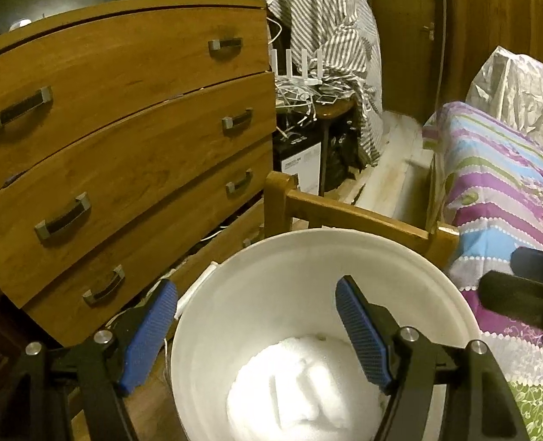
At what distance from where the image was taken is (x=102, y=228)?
376mm

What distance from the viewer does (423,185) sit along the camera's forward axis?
124.8 cm

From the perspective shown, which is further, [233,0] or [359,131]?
[359,131]

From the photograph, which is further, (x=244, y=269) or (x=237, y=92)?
(x=237, y=92)

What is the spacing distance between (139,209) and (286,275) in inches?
12.51

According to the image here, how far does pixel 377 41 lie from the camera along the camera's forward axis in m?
1.386

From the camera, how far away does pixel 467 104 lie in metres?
0.872

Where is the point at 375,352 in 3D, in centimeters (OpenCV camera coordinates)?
(3.4, 4.3, 7.3)

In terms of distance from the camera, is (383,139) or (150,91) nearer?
(150,91)

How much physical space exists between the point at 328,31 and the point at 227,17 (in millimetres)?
761

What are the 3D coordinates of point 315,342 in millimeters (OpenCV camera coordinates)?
(57, 153, 305)

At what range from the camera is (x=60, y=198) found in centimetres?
29.4

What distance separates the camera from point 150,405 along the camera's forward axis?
0.397m

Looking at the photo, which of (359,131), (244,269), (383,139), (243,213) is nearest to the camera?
(244,269)

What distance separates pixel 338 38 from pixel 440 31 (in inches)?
61.75

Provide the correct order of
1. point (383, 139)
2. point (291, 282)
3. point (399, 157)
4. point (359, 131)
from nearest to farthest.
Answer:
1. point (291, 282)
2. point (359, 131)
3. point (399, 157)
4. point (383, 139)

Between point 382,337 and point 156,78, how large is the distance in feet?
1.536

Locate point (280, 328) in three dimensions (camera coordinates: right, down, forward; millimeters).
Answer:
(12, 130, 298)

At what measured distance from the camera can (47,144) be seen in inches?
10.00

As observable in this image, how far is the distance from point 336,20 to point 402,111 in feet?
5.051

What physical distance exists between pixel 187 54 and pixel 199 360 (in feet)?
1.585

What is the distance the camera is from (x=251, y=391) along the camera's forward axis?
243 millimetres

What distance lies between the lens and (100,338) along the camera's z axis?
0.067m
